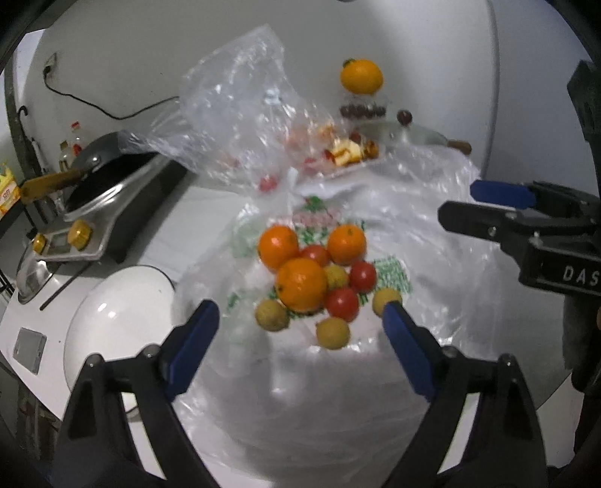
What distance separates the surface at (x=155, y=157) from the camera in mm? 341
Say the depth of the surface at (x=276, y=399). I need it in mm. 140
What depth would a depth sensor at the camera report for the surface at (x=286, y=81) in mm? 306
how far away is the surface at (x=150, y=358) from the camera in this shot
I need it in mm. 61
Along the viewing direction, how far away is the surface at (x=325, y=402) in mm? 135
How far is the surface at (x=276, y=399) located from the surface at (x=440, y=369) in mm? 126
